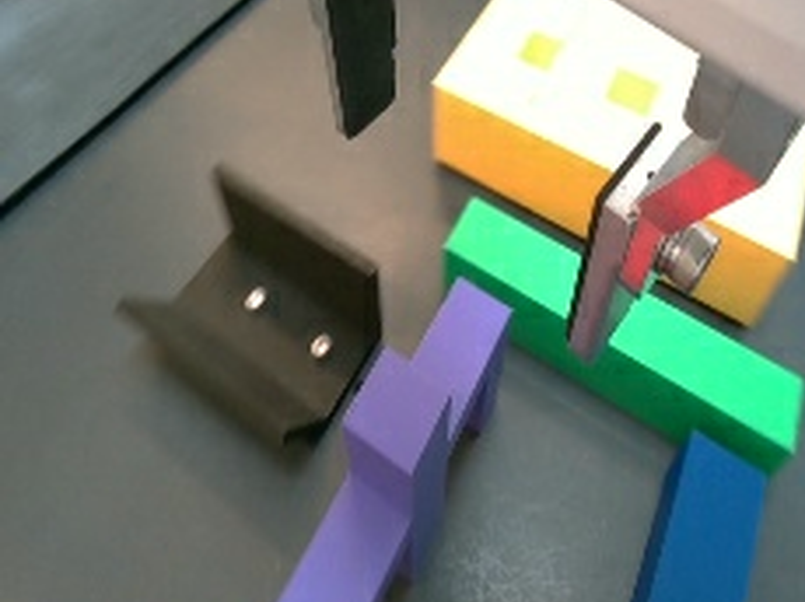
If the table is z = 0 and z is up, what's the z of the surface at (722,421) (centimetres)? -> 3.0 centimeters.
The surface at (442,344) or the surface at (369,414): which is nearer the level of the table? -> The surface at (442,344).
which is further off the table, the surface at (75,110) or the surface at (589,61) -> The surface at (589,61).
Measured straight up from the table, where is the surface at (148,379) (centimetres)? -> 0.0 centimeters.
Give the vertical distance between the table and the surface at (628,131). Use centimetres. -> 5.2 centimeters.
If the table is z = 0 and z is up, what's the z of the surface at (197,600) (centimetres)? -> 0.0 centimeters.
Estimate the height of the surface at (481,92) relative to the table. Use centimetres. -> 5.2 centimeters.
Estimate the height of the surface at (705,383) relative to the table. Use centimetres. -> 3.6 centimeters.
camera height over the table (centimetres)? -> 27.8 centimeters.
